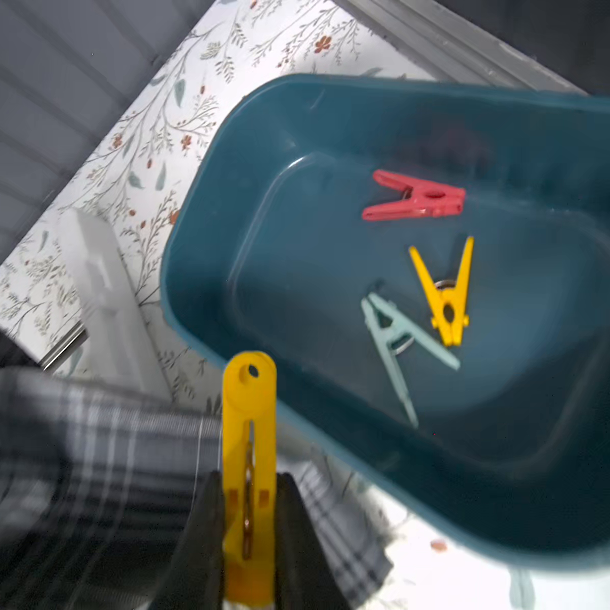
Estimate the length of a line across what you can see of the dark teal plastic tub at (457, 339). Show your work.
True span ≈ 16.8 cm
Endpoints: (440, 529), (481, 87)
Span in pixels = √((481 − 440)² + (529 − 87)²) = 444 px
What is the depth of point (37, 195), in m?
0.42
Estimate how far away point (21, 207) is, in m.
0.42
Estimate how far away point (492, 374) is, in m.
0.18
